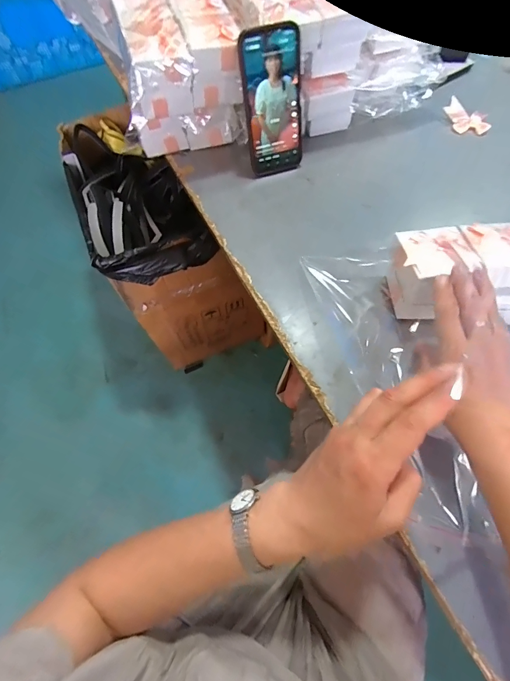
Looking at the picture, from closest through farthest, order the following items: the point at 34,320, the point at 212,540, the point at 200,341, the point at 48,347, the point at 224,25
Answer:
the point at 212,540 < the point at 224,25 < the point at 200,341 < the point at 48,347 < the point at 34,320

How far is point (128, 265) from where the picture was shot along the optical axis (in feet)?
2.16

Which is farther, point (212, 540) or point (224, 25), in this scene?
point (224, 25)

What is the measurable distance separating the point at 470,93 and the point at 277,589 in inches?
32.86

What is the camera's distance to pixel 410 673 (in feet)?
1.14

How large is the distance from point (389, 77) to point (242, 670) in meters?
0.78

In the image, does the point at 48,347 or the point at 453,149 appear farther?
the point at 48,347

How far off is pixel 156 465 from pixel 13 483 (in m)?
0.51

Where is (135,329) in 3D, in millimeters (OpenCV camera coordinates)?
(-435, -41, 1215)

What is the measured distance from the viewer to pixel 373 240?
47.1 cm

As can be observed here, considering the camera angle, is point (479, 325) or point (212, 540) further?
point (479, 325)

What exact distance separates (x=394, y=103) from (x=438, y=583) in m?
0.68

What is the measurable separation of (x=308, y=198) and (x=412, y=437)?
15.85 inches

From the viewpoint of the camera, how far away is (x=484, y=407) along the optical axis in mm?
281

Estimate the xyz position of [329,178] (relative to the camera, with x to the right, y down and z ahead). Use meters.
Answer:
(0.116, -0.252, 0.518)

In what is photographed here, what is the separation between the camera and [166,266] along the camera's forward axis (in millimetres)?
669

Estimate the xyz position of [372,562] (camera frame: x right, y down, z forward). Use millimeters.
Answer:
(139, 262, 393)

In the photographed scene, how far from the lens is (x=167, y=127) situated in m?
0.52

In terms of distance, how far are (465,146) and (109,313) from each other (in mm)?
1146

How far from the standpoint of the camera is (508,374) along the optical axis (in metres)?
0.28

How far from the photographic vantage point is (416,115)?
1.865 ft

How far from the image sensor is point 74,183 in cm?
79.4

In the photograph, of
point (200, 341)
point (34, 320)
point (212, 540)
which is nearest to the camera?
point (212, 540)
